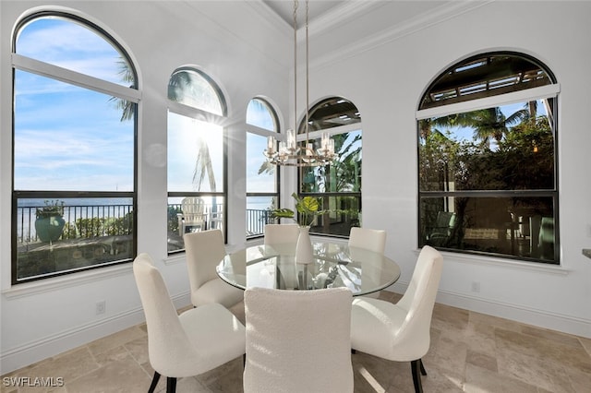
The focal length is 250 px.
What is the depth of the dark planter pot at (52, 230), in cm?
221.9
